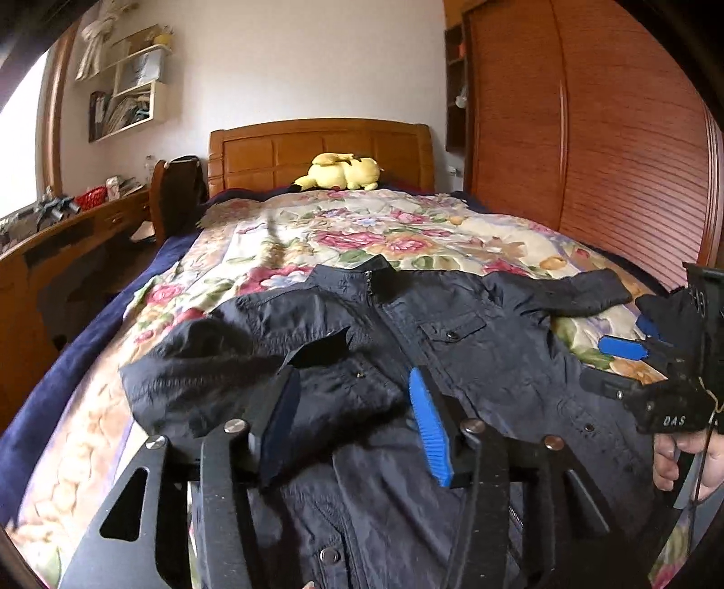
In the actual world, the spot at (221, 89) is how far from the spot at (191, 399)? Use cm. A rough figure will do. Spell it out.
one hundred eighty-four centimetres
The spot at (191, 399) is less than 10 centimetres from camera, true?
no
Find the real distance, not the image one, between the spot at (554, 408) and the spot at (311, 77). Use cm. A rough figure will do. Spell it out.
one hundred ninety-one centimetres
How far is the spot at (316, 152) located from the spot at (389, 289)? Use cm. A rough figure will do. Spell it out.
one hundred thirty-three centimetres
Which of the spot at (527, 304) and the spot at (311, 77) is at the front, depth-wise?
the spot at (527, 304)
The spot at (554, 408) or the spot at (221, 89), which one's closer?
the spot at (554, 408)
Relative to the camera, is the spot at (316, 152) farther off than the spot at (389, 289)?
yes
